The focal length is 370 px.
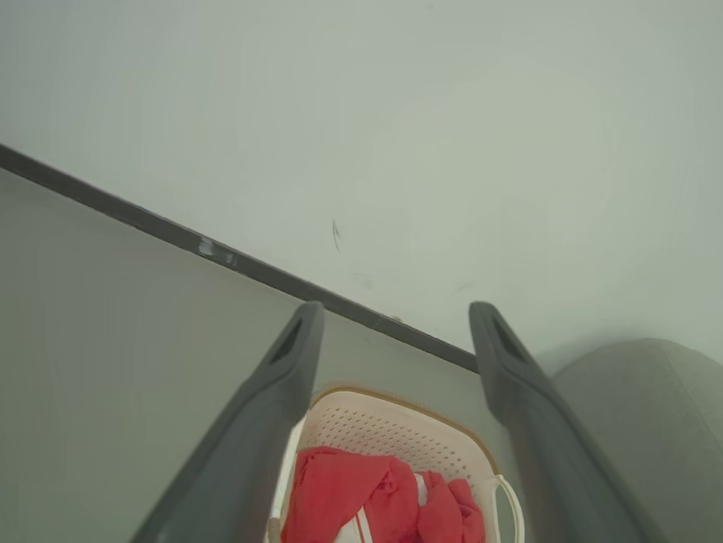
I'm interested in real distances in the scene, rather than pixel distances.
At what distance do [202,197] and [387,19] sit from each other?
0.402 m

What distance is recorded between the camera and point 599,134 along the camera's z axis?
466 millimetres

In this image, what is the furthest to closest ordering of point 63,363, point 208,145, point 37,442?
point 208,145
point 63,363
point 37,442

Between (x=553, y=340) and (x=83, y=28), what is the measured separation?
928 mm

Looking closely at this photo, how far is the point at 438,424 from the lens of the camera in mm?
496

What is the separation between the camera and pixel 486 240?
605 millimetres

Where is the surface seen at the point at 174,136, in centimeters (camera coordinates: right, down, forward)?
(-28.0, -20.2, 57.7)

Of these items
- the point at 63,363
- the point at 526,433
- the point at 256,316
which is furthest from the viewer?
the point at 256,316

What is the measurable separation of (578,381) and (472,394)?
0.211 metres

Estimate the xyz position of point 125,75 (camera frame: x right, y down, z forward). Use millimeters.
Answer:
(-326, -272, 528)

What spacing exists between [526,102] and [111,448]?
0.668m

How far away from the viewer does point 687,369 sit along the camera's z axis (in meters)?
0.522

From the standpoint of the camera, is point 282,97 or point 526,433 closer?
point 526,433

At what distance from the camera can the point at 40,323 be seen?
519 millimetres

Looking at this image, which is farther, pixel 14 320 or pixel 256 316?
pixel 256 316

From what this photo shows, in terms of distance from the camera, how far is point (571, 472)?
0.059 metres

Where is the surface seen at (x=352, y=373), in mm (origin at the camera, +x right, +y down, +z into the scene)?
(-13, 185, 676)

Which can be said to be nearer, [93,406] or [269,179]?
[93,406]

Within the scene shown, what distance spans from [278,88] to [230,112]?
0.084 m

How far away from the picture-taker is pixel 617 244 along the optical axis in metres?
0.566

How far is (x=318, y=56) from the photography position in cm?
47.3

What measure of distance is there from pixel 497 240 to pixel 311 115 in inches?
13.87

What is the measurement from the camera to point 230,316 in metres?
0.651
